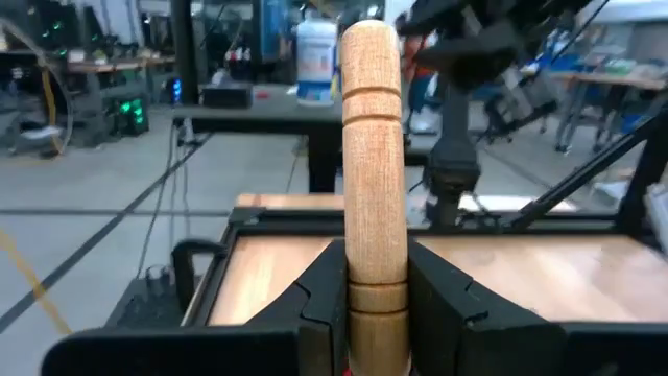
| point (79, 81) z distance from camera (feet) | 12.6 |
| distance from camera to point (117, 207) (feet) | 8.0 |
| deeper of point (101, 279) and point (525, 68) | point (101, 279) |
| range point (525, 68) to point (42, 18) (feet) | 15.5 |
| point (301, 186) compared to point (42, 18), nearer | point (301, 186) |
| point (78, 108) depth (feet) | 12.5 |
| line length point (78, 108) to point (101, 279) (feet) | 10.0 |
